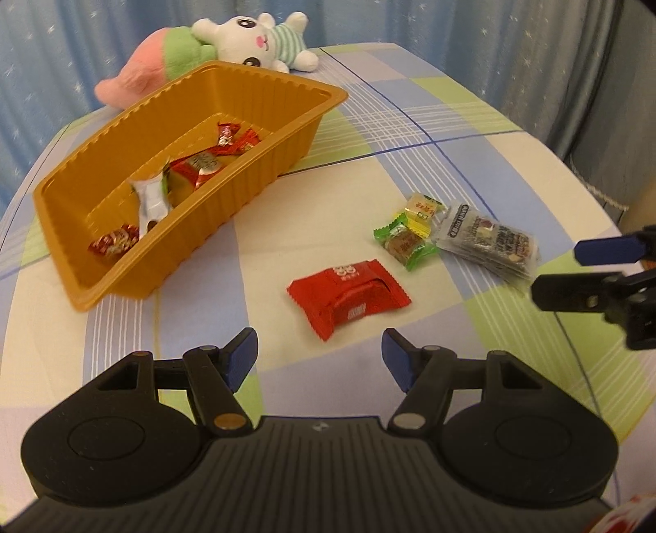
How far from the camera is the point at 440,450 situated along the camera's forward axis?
0.163 feet

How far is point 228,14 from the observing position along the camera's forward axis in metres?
0.446

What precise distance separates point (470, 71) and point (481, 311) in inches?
32.30

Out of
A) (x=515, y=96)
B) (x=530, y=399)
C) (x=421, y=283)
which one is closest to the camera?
(x=530, y=399)

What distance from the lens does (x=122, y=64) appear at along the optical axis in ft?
1.555

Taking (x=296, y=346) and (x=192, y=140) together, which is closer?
(x=296, y=346)

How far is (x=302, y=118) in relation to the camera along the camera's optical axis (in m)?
0.223

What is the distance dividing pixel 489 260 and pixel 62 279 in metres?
0.300

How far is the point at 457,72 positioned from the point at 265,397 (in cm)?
94.3

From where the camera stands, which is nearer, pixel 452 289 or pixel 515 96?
pixel 452 289

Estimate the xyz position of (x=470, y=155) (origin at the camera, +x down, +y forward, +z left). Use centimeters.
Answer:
(-11.4, 29.1, -16.3)

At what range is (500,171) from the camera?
0.275 m

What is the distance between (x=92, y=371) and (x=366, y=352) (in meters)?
0.208

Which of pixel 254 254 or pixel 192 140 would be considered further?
pixel 192 140

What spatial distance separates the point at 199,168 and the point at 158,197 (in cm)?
4.4

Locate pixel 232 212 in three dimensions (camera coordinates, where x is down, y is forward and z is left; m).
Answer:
(-0.040, 0.246, 0.074)

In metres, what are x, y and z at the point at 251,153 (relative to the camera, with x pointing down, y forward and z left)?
(-0.073, 0.200, 0.048)

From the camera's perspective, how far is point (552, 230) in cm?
22.8

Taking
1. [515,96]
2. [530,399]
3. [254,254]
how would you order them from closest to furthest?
[530,399], [254,254], [515,96]

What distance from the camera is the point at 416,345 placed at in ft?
0.602

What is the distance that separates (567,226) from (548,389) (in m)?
0.259

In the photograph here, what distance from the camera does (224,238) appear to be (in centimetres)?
24.2

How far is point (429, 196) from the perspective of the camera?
0.850 feet
